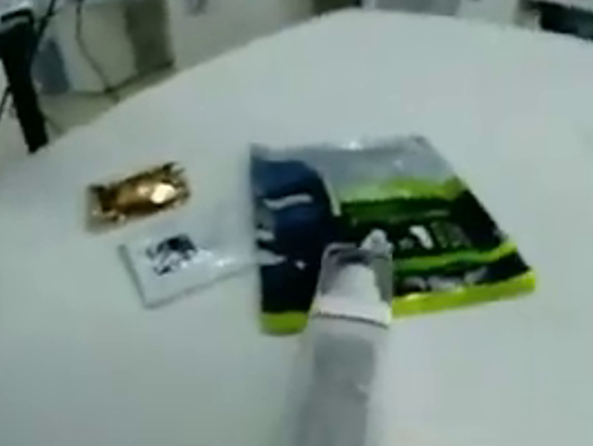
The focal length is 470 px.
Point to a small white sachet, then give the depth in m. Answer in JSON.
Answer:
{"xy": [175, 259], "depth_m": 0.219}

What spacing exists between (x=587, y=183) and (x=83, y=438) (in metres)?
0.303

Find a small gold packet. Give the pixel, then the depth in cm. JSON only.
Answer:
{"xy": [139, 195], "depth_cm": 27.7}

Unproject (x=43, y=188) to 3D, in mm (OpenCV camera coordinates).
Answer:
(-186, -31, 313)

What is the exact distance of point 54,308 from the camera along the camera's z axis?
19.9cm

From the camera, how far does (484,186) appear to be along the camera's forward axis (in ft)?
0.851

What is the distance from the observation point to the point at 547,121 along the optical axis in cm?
34.9

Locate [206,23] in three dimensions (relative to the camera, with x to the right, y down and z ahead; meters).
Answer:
(-0.521, -1.163, 2.530)

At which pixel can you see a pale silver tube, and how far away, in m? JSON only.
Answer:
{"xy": [326, 427], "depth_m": 0.108}

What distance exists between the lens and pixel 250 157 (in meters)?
0.303

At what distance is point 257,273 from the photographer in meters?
0.207

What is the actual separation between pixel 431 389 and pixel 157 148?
0.887ft

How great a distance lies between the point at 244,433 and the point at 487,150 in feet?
0.811

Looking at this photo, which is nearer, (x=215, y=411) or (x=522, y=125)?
(x=215, y=411)

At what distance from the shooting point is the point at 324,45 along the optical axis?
1.967 ft

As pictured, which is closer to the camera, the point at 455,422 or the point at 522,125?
the point at 455,422

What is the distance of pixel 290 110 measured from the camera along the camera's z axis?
15.02 inches

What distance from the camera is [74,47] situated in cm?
323.4

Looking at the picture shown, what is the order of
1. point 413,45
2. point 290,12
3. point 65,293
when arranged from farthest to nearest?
1. point 290,12
2. point 413,45
3. point 65,293

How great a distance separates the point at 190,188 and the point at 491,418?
211mm
